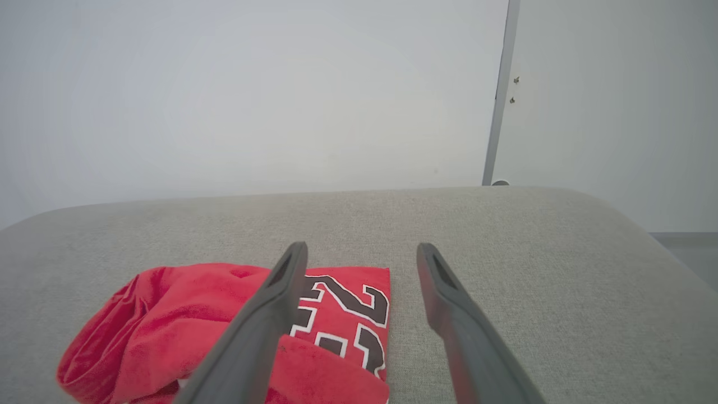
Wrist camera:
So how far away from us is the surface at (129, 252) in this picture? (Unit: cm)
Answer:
34.6cm.
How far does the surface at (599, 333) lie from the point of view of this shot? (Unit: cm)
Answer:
20.6cm.
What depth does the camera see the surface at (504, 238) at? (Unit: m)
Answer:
0.309m.
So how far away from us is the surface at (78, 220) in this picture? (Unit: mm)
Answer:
471mm.
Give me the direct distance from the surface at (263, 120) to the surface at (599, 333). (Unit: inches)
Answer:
23.7in.
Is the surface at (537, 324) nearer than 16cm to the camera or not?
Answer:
No.
